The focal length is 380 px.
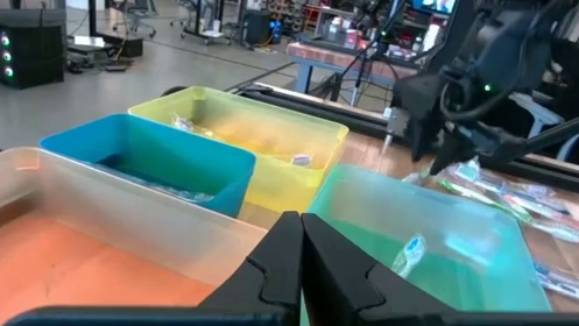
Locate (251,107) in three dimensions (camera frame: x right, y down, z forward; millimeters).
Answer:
(-67, -94, 642)

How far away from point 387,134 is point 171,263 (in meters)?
0.57

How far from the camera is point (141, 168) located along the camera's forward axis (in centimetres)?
47.0

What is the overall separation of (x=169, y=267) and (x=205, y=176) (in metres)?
0.14

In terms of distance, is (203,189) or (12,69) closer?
(203,189)

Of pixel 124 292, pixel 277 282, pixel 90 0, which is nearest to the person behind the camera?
pixel 277 282

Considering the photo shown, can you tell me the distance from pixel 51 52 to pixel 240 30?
8.159 ft

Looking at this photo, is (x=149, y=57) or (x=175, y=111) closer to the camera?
(x=175, y=111)

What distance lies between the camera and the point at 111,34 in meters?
4.76

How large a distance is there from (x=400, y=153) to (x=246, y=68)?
463.4cm

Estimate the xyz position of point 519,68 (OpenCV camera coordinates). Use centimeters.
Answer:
(23.3, -9.6, 39.9)

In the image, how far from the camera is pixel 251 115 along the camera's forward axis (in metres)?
0.65

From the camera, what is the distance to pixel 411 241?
0.41 metres

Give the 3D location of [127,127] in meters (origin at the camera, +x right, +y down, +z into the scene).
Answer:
(-0.202, -0.044, 0.456)

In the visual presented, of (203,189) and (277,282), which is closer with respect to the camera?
(277,282)

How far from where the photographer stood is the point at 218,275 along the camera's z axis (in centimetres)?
32.0

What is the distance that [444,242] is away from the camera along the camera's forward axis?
42.3cm

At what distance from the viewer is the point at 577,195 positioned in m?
0.70

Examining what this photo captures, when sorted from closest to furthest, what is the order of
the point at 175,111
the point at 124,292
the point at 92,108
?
the point at 124,292
the point at 175,111
the point at 92,108

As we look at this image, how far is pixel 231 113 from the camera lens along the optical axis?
64.9 centimetres

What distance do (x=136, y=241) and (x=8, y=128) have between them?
2899mm

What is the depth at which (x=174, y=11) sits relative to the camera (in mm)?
5423

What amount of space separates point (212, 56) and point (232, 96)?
502.2 centimetres
